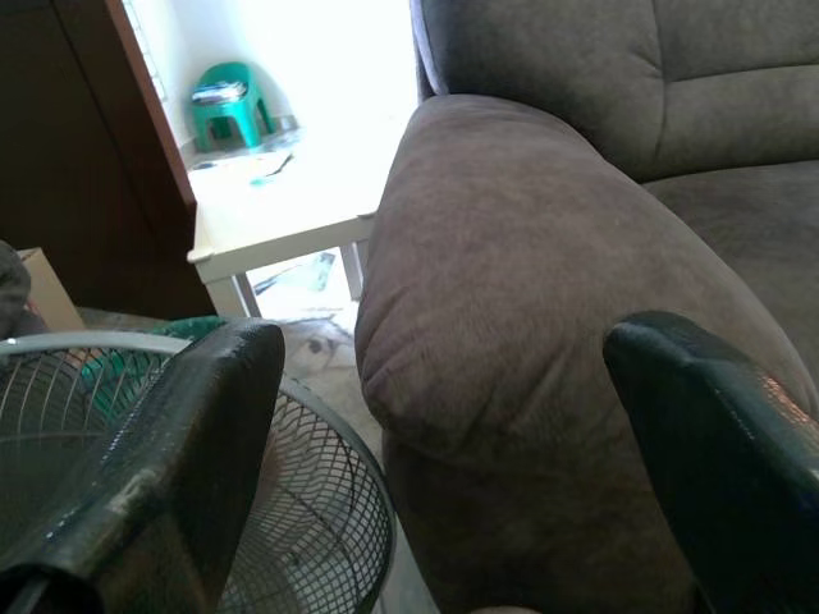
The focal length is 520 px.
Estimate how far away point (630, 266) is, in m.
0.28
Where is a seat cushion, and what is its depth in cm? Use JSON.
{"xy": [755, 214], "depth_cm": 55.6}
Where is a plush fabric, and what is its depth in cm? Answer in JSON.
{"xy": [516, 243], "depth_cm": 29.3}
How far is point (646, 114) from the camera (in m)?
0.69
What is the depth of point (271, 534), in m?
0.37
